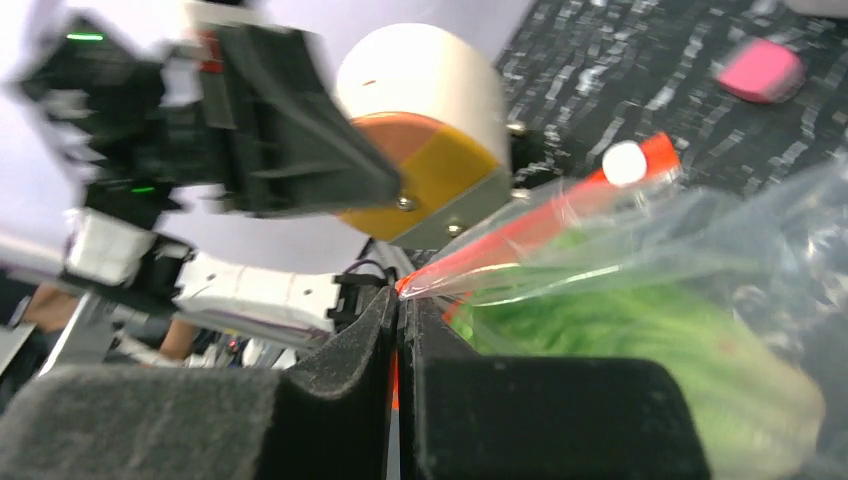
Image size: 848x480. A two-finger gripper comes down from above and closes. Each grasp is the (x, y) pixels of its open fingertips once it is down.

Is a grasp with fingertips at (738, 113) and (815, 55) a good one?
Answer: Yes

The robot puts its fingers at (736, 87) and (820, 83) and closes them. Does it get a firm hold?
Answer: No

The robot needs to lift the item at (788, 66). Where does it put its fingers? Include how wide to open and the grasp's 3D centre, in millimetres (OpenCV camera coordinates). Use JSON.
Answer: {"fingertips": [[726, 108], [799, 45]], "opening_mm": 65, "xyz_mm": [290, -143, 368]}

